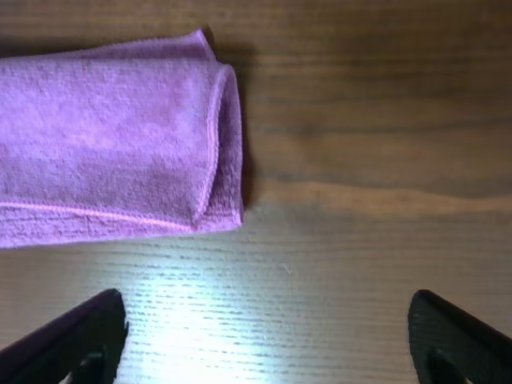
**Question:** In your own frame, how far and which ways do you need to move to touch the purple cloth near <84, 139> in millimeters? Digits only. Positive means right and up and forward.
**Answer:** [-92, 22, 100]

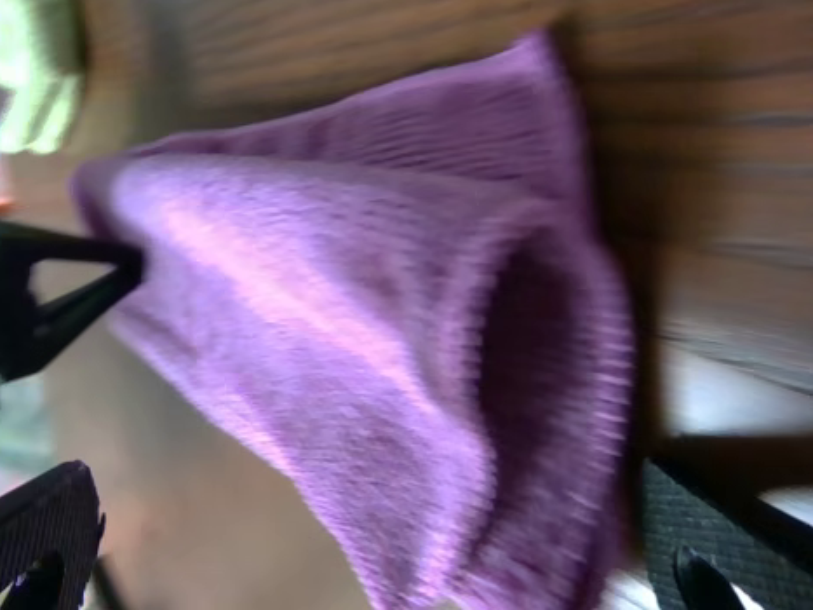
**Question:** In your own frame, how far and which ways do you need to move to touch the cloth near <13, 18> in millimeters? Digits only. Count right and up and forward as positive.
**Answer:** [-227, 83, 332]

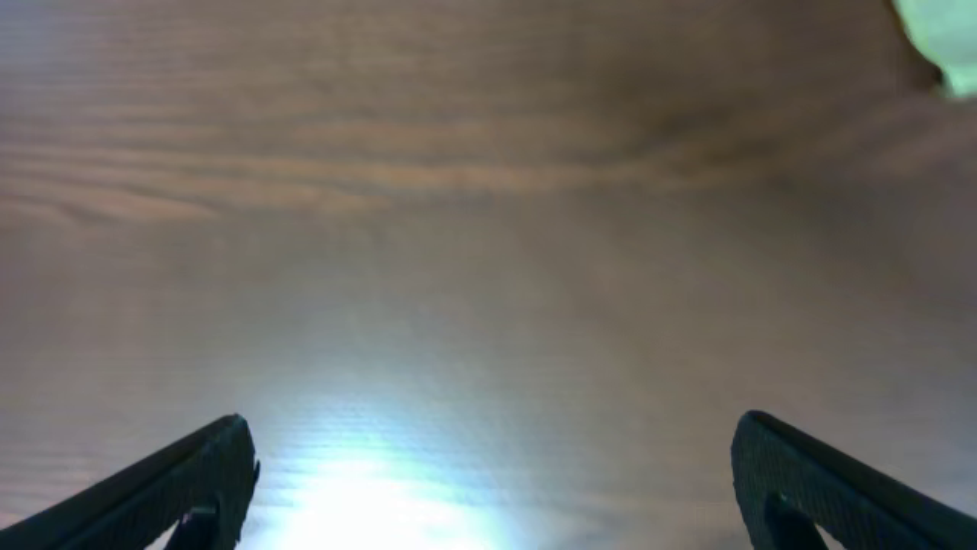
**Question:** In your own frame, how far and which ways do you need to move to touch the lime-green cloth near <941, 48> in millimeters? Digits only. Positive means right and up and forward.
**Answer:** [232, 71, 206]

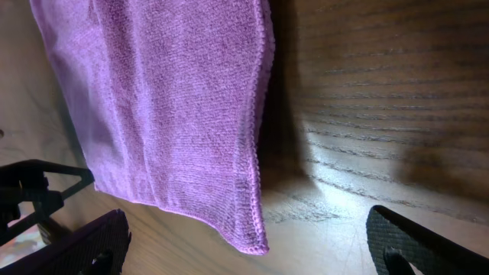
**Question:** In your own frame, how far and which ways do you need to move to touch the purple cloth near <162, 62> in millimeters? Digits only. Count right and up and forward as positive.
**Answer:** [-54, 48, 98]

